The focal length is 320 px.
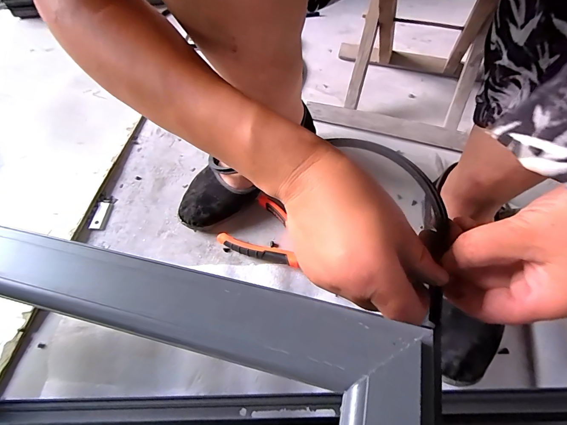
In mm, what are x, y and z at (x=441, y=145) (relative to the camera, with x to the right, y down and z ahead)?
(254, -108, 509)

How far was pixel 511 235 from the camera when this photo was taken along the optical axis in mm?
184

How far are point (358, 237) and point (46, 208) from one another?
629 mm

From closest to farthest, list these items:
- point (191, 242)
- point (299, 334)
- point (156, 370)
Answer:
point (299, 334) → point (156, 370) → point (191, 242)

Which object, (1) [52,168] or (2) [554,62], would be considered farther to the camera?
(1) [52,168]

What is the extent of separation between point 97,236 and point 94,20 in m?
0.32

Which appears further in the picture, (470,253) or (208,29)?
(208,29)

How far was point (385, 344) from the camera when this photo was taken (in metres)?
0.16

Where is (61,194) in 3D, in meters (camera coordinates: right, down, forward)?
(-0.435, -0.035, 0.619)

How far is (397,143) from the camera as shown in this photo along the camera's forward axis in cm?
53.0

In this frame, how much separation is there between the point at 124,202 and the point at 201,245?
15.3 cm

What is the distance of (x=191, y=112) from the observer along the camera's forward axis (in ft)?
0.70

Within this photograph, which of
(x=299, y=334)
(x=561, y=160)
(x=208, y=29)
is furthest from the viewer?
(x=208, y=29)

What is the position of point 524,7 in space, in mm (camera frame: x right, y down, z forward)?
(124, -106, 163)

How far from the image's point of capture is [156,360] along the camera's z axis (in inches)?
12.84

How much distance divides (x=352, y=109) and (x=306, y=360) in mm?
471

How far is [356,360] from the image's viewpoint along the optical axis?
5.98 inches

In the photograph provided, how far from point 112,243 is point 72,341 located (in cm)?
14.1

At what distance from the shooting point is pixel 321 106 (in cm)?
55.3

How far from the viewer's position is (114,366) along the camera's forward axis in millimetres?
328

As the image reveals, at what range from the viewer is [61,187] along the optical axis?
0.62m

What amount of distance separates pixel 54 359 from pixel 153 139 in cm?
37.0

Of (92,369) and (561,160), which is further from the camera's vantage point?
(92,369)
